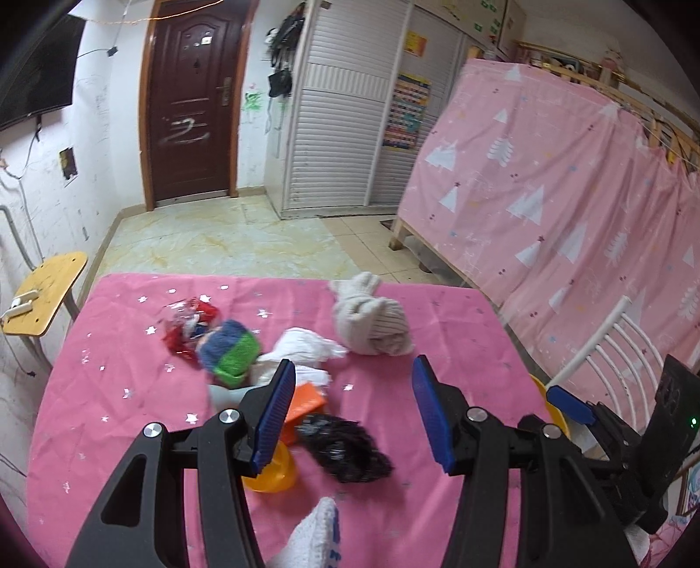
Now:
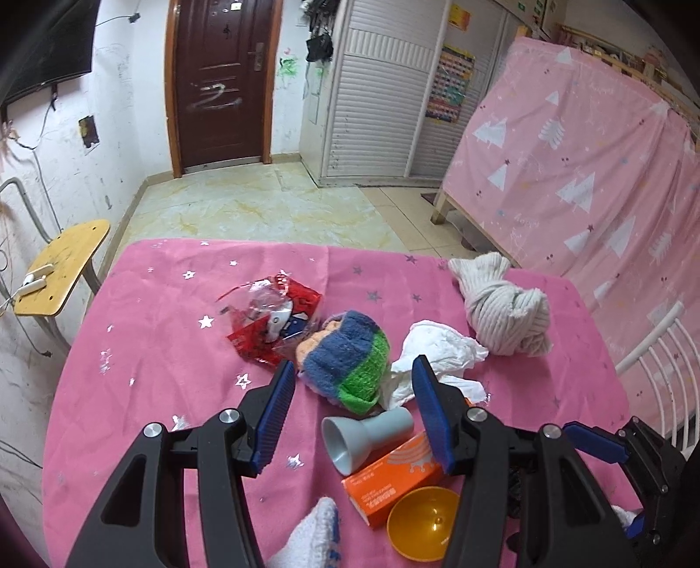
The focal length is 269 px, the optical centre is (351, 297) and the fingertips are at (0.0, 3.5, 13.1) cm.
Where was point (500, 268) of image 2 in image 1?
[370, 284]
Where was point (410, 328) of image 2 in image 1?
[283, 333]
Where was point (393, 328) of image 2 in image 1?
[272, 334]
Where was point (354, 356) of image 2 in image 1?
[225, 346]
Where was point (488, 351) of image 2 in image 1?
[347, 351]
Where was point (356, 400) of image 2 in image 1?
[226, 374]
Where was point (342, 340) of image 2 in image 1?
[219, 336]
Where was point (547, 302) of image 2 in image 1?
[397, 308]
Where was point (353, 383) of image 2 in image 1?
[224, 363]
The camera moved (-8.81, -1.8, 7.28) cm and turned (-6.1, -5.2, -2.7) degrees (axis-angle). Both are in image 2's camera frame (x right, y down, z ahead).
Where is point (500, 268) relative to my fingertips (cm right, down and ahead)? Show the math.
Same point in image 1: (370, 284)
Lens distortion: too large to triangulate
Depth ≈ 22.0 cm
Right of the camera ≈ 13.7 cm
Down from the camera ≈ -2.7 cm
From the fingertips = (right, down, depth) - fingertips = (13.7, -2.7, 22.0) - (0.0, 3.5, 13.1) = (13.7, -6.2, 8.9) cm
Between the fingers? no
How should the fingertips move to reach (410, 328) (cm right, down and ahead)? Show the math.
Same point in image 1: (283, 333)
Lens distortion: small
Corrected for the turn = (283, 333) rotated by (6.1, 5.2, 2.7) degrees = (308, 301)
Shift in x = 308 - 410 = -102 px
Pixels from centre = 308 - 351 = -43 px
Depth = (focal length * move right - pixels from centre * move ahead) / shift = (269 * (-8.81) - (-43) * 7.28) / (-102) = (-2369.89 - (-313.04)) / (-102) = -2056.85 / (-102) = 20.2 cm
Right of the camera = (x - centre x) * depth / focal length = (410 - 351) * 20.2 / 269 = 4.4 cm
Down from the camera = (y - centre y) * depth / focal length = (328 - 297) * 20.2 / 269 = 2.3 cm
From the fingertips = (right, down, depth) - fingertips = (4.4, 2.3, 20.2) - (0.0, 3.5, 13.1) = (4.4, -1.2, 7.1) cm
Between the fingers? no
